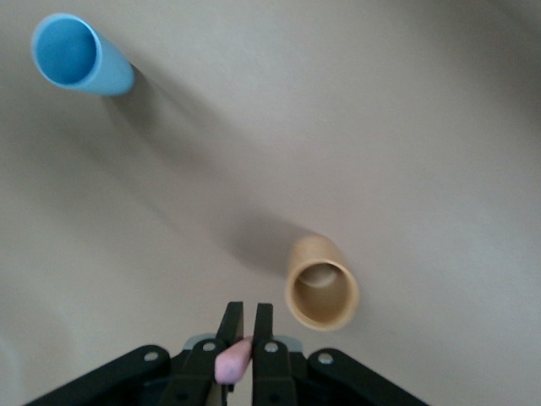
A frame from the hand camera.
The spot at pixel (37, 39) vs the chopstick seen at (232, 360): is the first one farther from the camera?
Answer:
Yes
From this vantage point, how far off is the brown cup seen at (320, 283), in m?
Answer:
0.472
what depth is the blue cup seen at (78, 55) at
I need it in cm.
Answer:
42.3
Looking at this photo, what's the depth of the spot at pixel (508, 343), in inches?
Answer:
19.0
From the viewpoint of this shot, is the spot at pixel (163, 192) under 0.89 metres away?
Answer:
Yes
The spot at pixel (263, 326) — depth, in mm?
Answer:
135
